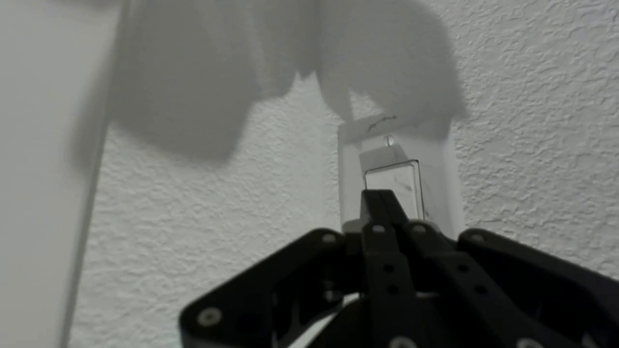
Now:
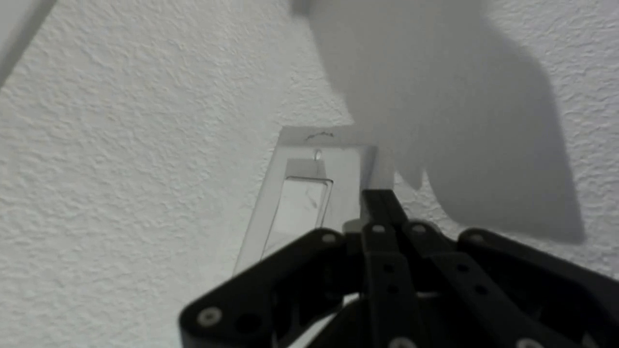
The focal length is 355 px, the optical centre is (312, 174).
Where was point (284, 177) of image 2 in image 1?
[362, 172]
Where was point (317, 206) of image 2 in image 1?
[412, 188]
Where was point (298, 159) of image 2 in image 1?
[369, 151]
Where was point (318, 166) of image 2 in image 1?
[396, 151]
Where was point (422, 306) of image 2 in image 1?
on the gripper
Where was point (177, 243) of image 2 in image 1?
hidden
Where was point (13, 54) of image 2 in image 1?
[105, 131]
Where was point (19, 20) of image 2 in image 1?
[100, 97]
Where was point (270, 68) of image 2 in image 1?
[306, 75]
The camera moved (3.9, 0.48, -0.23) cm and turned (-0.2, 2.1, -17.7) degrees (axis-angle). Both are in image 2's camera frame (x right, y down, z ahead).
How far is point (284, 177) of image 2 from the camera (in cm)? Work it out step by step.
Match in image 1: (362, 172)
Lens distortion: small
Corrected for the turn = (362, 172) rotated by (0.2, -2.1, 17.7) degrees = (347, 184)
Parallax in x = 347 - 284 = 63 px
Pixels from centre = 347 - 312 = 35 px
Depth = (focal length * move right - pixels from centre * move ahead) / parallax = (355 * 3.9 - 35 * (-0.23)) / 63 = (1384.5 - (-8.05)) / 63 = 1392.55 / 63 = 22.1 cm
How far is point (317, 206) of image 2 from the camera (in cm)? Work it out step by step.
Match in image 1: (412, 188)
Lens distortion: small
Corrected for the turn = (412, 188) rotated by (0.2, -2.1, 17.7) degrees = (390, 214)
Parallax in x = 390 - 317 = 73 px
Pixels from centre = 390 - 312 = 78 px
Depth = (focal length * move right - pixels from centre * move ahead) / parallax = (355 * 3.9 - 78 * (-0.23)) / 73 = (1384.5 - (-17.94)) / 73 = 1402.44 / 73 = 19.2 cm
